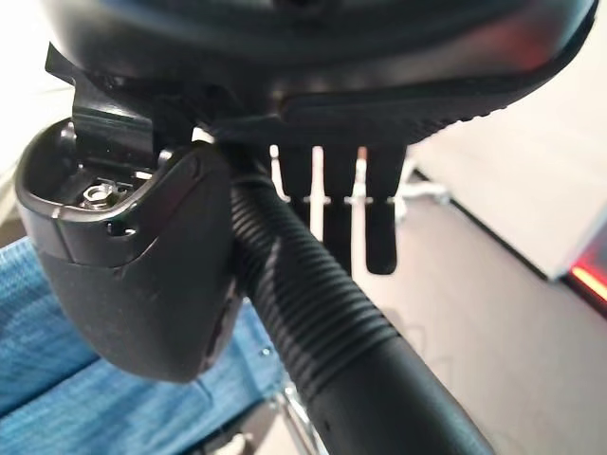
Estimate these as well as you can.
[request] From where this photo was taken, how far away is the point at (563,259)? Measure in millimeters. No need to be exact. Answer in JSON.
[reply] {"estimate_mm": 907}
[request] From where this photo was taken, how far away is the point at (375,191)? Measure in millimeters. No need to be exact. Answer in JSON.
[reply] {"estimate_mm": 126}
[request] From where this photo was taken, how far away is the point at (390,209)? Measure in millimeters. No need to be exact. Answer in JSON.
[reply] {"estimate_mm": 133}
[request] From where this photo was taken, how far away is the point at (163,365)? Measure in millimeters. No need to be exact. Answer in JSON.
[reply] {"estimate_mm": 74}
[request] From where this photo was taken, how far away is the point at (560,253)? Measure in millimeters. No need to be exact. Answer in JSON.
[reply] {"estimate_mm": 905}
[request] From where this photo was taken, how far away is the point at (178,326)? Measure in millimeters. No need to be exact. Answer in JSON.
[reply] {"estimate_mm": 69}
[request] Let me know the depth of the point at (179,144). Measure in millimeters. No need to be exact. Answer in JSON.
[reply] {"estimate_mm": 62}
